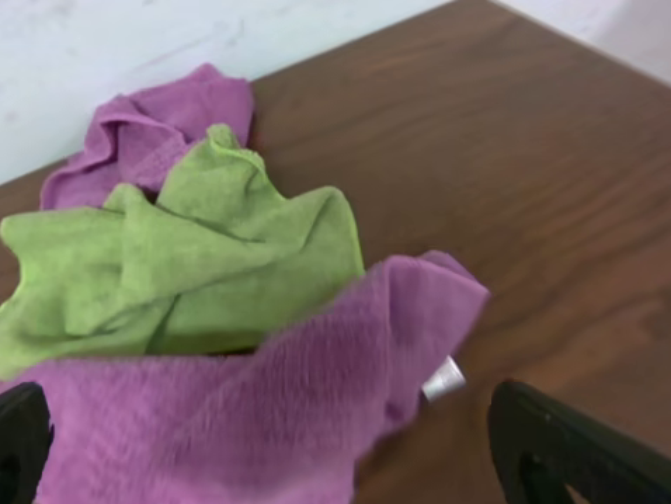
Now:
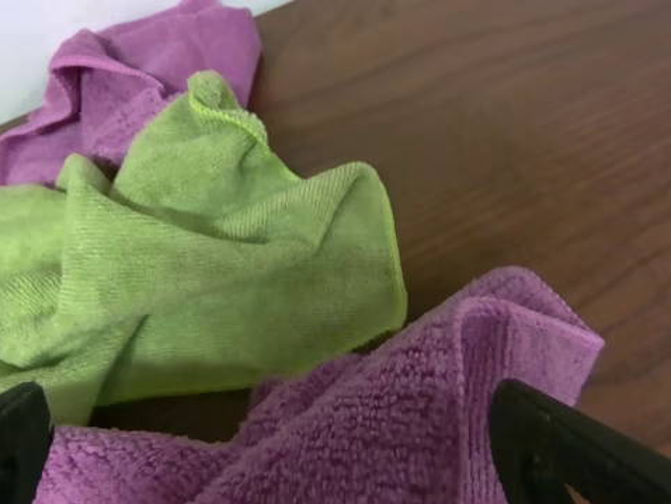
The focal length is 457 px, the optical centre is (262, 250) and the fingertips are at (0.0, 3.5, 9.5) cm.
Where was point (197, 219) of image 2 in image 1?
[216, 226]
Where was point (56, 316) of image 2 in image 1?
[120, 291]
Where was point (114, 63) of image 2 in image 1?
[146, 119]
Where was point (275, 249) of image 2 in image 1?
[273, 246]
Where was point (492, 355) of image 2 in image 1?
[409, 294]
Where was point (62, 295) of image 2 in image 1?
[125, 275]
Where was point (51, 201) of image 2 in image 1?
[102, 217]
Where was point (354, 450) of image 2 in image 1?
[315, 358]
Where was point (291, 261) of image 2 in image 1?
[284, 255]
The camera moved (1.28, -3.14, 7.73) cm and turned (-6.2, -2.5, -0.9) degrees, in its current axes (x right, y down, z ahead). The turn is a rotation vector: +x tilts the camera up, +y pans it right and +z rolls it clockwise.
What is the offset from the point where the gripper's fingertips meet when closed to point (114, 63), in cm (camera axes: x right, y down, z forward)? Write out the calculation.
In image 1: (146, 119)
Lens distortion: small
Corrected for the turn = (146, 119) rotated by (6.2, 2.5, 0.9) degrees = (166, 63)
Shift in x = 166 - 114 = 52 px
Pixels from centre = 166 - 262 = -96 px
Depth = (focal length * move right - pixels from centre * move ahead) / shift = (457 * 1.28 - (-96) * 7.73) / 52 = (584.96 - (-742.08)) / 52 = 1327.04 / 52 = 25.5 cm
Right of the camera = (x - centre x) * depth / focal length = (114 - 262) * 25.5 / 457 = -8.3 cm
Down from the camera = (y - centre y) * depth / focal length = (63 - 250) * 25.5 / 457 = -10.4 cm
From the fingertips = (right, down, depth) - fingertips = (-8.3, -10.4, 25.5) - (0.0, 3.5, 9.5) = (-8.3, -13.9, 16.0) cm
Between the fingers? no
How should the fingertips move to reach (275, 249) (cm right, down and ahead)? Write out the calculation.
In image 1: (273, 246)
Lens distortion: small
Corrected for the turn = (273, 246) rotated by (6.2, 2.5, 0.9) degrees = (294, 197)
Shift in y = 197 - 249 = -52 px
Pixels from centre = 197 - 250 = -53 px
Depth = (focal length * move down - pixels from centre * move ahead) / shift = (457 * (-3.14) - (-53) * 7.73) / (-52) = (-1434.98 - (-409.69)) / (-52) = -1025.29 / (-52) = 19.7 cm
Right of the camera = (x - centre x) * depth / focal length = (275 - 262) * 19.7 / 457 = 0.6 cm
Down from the camera = (y - centre y) * depth / focal length = (249 - 250) * 19.7 / 457 = 0.0 cm
From the fingertips = (right, down, depth) - fingertips = (0.6, 0.0, 19.7) - (0.0, 3.5, 9.5) = (0.6, -3.5, 10.2) cm
Between the fingers? no
